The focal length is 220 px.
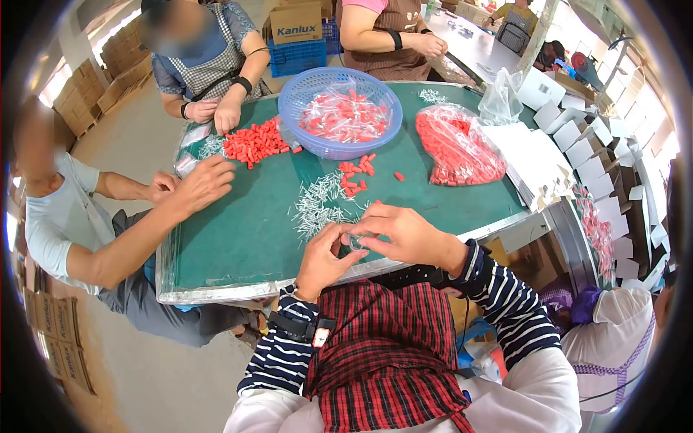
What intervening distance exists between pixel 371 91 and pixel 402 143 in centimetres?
15.9

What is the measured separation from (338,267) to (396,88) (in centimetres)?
66.1

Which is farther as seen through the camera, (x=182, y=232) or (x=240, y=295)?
(x=182, y=232)

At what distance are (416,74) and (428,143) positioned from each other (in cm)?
46.4

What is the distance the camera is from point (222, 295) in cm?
35.4

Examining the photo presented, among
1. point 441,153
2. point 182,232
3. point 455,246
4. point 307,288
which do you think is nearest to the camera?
point 455,246

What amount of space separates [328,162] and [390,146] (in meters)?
0.16

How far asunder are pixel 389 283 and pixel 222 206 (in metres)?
0.52

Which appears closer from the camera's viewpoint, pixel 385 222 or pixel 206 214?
pixel 385 222

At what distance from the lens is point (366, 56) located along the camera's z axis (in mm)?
736

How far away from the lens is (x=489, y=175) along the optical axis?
469 mm

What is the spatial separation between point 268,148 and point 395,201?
12.71 inches

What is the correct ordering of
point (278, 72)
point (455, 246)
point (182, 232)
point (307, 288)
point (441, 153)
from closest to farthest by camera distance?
point (455, 246)
point (307, 288)
point (182, 232)
point (441, 153)
point (278, 72)

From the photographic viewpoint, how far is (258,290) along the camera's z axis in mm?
365

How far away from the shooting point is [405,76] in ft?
2.47

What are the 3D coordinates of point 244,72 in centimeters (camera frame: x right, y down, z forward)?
(-30.9, -41.1, 52.5)

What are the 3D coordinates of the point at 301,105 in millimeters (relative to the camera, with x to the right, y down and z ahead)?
(-116, -265, 520)

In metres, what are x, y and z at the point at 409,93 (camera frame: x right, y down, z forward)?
(0.216, -0.398, 0.667)

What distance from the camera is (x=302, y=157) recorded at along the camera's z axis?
0.51 metres

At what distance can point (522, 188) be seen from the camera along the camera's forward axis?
45.4 centimetres

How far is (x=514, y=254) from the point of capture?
44.83 inches

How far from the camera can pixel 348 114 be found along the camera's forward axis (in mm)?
497

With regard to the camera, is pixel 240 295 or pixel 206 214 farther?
pixel 206 214
